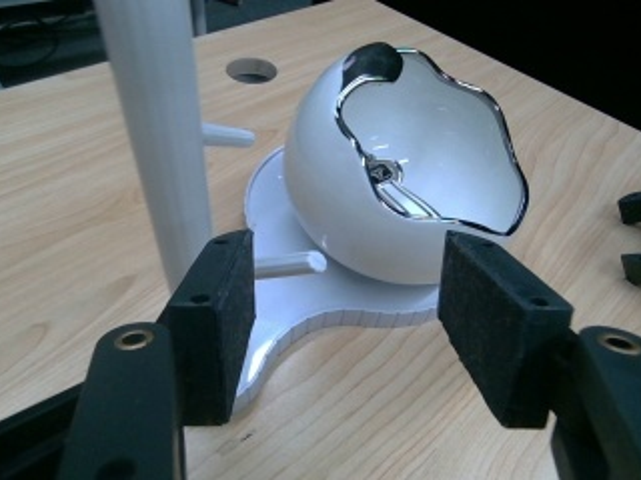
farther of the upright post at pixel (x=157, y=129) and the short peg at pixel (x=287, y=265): the short peg
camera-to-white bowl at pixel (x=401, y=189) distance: 25.6 centimeters
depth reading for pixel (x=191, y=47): 10.5 centimeters
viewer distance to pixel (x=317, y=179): 19.9 centimeters
